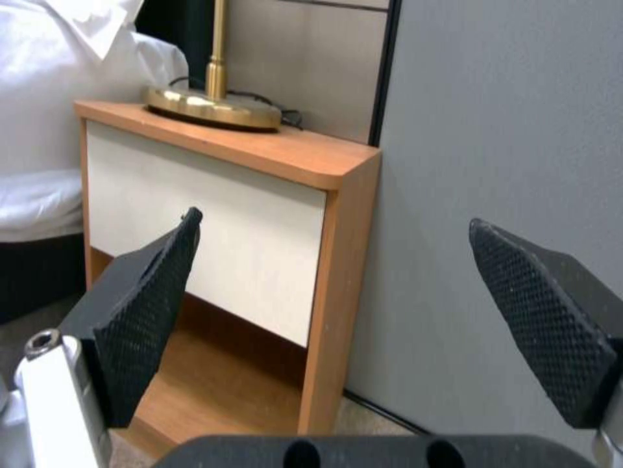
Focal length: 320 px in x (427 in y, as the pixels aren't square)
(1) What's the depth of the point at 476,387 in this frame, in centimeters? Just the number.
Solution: 58.1
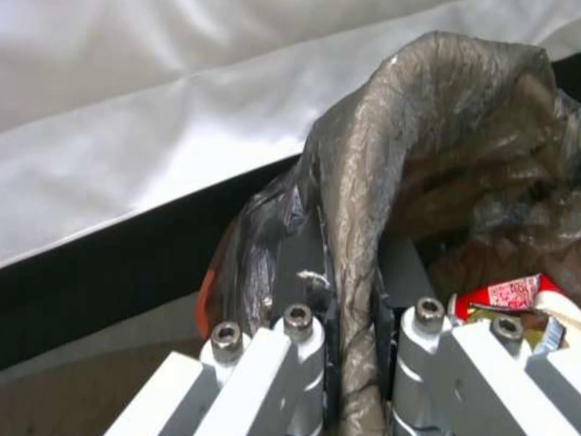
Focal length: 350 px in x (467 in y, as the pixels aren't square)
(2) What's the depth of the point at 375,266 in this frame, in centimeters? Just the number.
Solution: 11.0
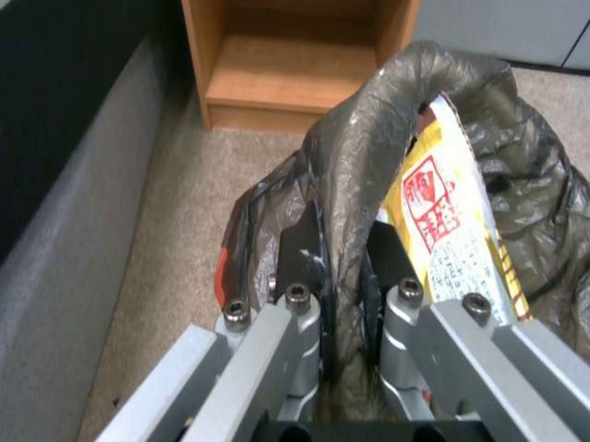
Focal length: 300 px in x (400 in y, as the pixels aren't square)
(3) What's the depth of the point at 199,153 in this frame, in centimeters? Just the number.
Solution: 62.6
